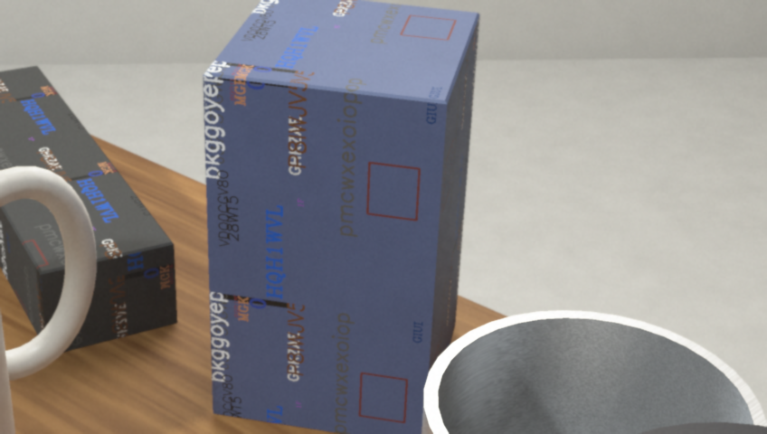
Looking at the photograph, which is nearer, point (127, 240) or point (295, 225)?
point (295, 225)

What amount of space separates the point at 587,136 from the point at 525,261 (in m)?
0.49

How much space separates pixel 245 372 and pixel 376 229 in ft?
0.24

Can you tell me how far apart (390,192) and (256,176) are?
0.136 ft

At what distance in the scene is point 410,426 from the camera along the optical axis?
446mm

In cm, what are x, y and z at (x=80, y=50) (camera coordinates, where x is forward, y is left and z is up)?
(274.7, 61.7, 34.0)

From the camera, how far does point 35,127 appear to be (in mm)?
564

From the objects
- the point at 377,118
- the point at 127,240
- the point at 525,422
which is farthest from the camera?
the point at 127,240

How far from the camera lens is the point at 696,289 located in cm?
210.5

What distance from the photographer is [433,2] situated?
278.5 centimetres

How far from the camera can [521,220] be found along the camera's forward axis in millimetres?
2274

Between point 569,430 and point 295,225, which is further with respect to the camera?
point 295,225

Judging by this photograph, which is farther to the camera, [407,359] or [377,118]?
[407,359]

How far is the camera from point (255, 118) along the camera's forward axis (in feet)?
1.32

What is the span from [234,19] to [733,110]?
1.02 m

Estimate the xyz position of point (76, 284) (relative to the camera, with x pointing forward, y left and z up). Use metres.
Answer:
(0.437, 0.100, -0.022)

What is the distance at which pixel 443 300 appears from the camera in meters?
0.45

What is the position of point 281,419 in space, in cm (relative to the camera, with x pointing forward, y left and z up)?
(45.5, 3.4, -6.8)

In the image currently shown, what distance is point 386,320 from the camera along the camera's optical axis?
42.7 cm

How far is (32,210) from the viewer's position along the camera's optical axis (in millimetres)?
505

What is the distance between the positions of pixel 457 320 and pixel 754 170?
206.1 cm

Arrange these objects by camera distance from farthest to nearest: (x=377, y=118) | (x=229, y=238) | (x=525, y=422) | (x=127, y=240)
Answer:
(x=127, y=240) → (x=229, y=238) → (x=377, y=118) → (x=525, y=422)

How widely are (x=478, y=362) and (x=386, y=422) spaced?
0.375ft
